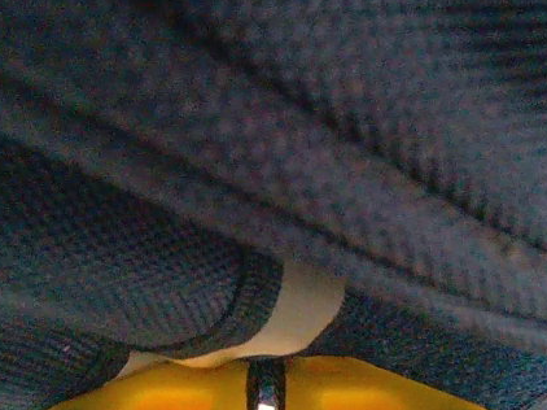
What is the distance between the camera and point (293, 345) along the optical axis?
0.066 metres

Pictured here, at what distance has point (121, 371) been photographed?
73mm

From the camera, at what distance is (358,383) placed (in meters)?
0.074

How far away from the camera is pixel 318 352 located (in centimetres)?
7.3

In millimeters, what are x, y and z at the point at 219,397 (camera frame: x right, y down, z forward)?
(-7, 26, 70)

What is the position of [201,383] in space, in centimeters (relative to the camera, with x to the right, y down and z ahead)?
(-1.0, 2.5, 7.4)

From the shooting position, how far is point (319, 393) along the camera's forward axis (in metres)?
0.072

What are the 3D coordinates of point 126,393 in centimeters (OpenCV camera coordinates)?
(-2.0, 2.6, 7.1)

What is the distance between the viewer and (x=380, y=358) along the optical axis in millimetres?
79

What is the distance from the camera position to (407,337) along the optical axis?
7.5 cm

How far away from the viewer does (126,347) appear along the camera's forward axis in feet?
0.227

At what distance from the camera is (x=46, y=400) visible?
71mm
